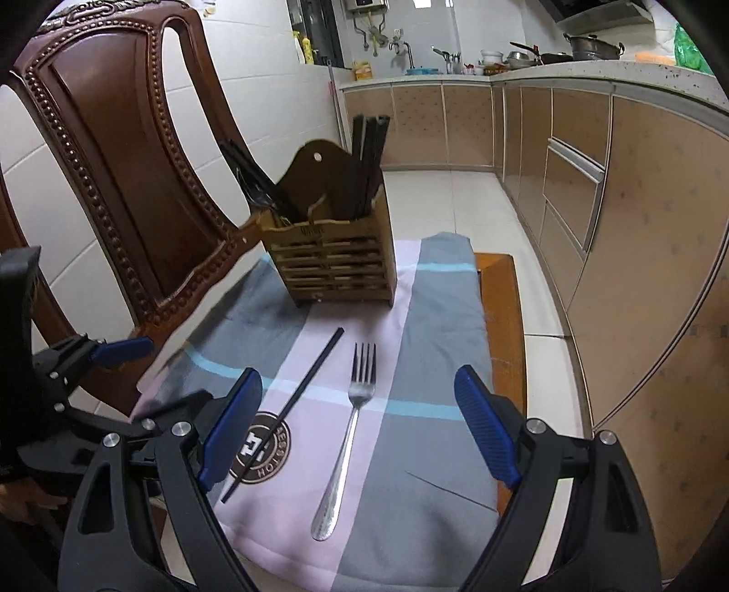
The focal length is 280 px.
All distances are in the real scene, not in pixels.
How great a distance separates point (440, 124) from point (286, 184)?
198.4 cm

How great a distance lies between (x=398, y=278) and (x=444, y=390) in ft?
0.598

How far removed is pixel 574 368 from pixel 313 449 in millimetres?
780

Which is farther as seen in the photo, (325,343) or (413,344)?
(325,343)

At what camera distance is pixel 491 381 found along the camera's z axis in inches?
9.42

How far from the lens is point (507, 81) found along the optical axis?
41.98 inches

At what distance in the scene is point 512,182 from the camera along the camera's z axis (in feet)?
4.491

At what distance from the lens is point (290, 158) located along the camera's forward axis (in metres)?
1.260

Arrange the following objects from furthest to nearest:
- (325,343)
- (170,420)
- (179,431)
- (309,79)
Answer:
(309,79) > (325,343) > (170,420) > (179,431)

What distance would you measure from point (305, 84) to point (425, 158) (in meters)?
1.132

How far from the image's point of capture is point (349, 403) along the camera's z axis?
0.259 metres

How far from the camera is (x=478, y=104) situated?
1573 mm

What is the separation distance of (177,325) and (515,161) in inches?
64.62

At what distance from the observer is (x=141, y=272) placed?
257 mm

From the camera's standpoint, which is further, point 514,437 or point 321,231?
point 321,231

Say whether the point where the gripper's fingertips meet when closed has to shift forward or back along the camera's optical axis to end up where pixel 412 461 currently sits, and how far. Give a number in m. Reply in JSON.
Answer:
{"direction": "forward", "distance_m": 0.067}

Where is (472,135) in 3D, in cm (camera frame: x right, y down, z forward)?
(84.7, -122.2, 176.6)

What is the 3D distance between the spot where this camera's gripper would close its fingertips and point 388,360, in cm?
16.5

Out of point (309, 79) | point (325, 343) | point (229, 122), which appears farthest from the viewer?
point (309, 79)

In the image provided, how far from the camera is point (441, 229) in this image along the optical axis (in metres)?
1.339

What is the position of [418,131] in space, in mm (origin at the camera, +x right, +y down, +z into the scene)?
(440, -1269, 1876)

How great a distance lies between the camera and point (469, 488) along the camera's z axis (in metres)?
0.165

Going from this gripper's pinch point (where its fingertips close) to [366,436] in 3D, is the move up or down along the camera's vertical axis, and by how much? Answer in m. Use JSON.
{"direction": "down", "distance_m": 0.088}

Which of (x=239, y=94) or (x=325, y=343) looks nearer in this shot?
(x=325, y=343)

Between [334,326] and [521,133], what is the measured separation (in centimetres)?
138.7

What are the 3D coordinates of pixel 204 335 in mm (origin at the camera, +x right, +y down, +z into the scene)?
(-227, 57, 359)

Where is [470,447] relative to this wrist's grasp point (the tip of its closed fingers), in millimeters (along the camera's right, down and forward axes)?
(88, 87, 63)
